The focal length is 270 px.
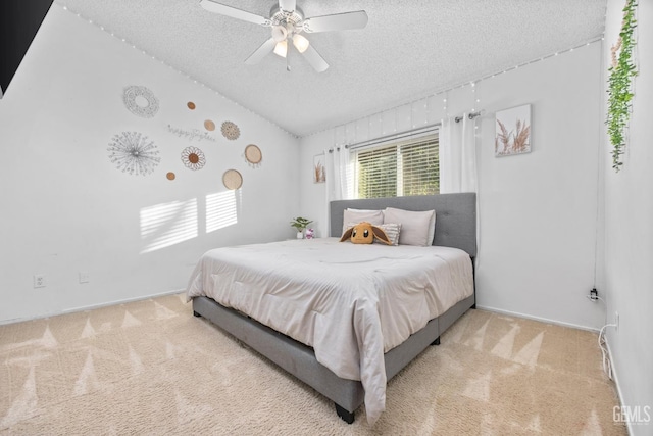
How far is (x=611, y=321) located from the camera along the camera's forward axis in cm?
174

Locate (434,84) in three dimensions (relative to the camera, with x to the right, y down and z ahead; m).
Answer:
(1.16, -1.45, 2.92)

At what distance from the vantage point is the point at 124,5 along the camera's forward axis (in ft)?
8.73

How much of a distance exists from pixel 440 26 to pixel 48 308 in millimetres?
4440

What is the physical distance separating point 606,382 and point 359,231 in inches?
79.8

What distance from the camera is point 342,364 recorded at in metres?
1.21

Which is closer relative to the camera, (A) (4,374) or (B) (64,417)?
(B) (64,417)

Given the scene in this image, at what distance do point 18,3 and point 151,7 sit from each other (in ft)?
8.25

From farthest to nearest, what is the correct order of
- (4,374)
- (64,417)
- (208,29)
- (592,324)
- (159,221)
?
1. (159,221)
2. (208,29)
3. (592,324)
4. (4,374)
5. (64,417)

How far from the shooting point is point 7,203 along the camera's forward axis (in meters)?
2.46

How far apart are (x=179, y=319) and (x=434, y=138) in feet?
11.0

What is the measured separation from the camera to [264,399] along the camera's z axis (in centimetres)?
144

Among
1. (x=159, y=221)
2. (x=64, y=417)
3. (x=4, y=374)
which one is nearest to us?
(x=64, y=417)

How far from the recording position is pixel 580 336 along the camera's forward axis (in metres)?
2.10

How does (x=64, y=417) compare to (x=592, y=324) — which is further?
(x=592, y=324)

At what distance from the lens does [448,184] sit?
295 cm

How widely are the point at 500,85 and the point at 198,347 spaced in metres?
3.53

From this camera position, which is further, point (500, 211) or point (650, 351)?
point (500, 211)

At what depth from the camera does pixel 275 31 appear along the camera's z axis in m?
2.08

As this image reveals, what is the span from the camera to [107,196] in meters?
2.95

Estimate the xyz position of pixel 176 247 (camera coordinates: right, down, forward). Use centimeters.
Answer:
(-190, 37, 341)

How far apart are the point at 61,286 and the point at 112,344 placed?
1243 millimetres

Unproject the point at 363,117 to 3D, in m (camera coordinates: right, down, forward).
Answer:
(0.53, -1.41, 3.81)
